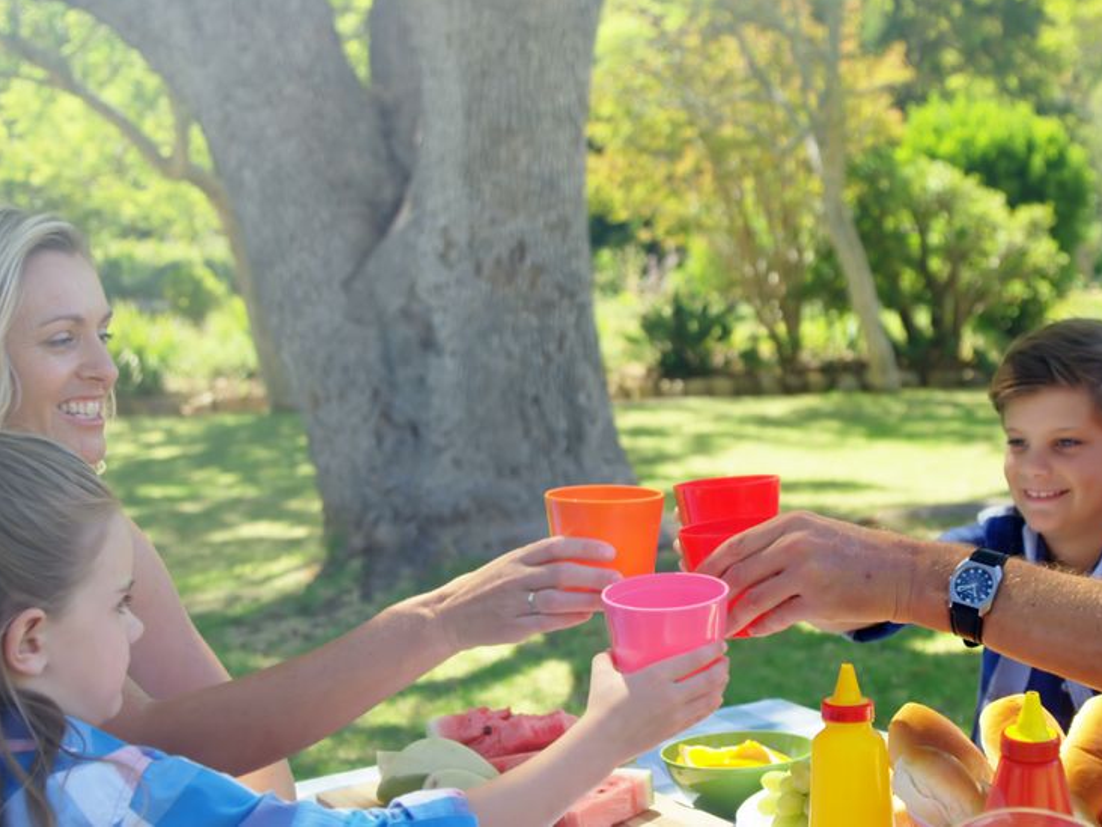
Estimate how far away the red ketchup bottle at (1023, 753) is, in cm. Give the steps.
Edges: (1029, 692), (1029, 808)
True span ≈ 14.9 cm
Span in the image = 808 - 692 = 116 px
Focal length ≈ 1400 px
Depth = focal length · true span / span in the image = 1400 · 14.9 / 116 = 179.8 cm
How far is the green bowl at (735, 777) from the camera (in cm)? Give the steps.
Edges: (660, 754), (807, 754)
True span ≈ 27.0 cm
Span in the image = 807 - 660 = 147 px
Depth = focal length · true span / span in the image = 1400 · 27.0 / 147 = 257.1 cm
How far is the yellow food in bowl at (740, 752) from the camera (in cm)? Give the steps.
Edges: (681, 762), (785, 754)
True span ≈ 19.8 cm
Span in the image = √((785 - 681)² + (762 - 754)²) = 104 px
Depth = focal length · true span / span in the image = 1400 · 19.8 / 104 = 266.5 cm
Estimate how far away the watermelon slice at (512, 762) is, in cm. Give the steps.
Edges: (489, 762), (541, 748)
True span ≈ 9.5 cm
Span in the image = √((541 - 489)² + (762 - 748)²) = 54 px
Depth = focal length · true span / span in the image = 1400 · 9.5 / 54 = 246.3 cm
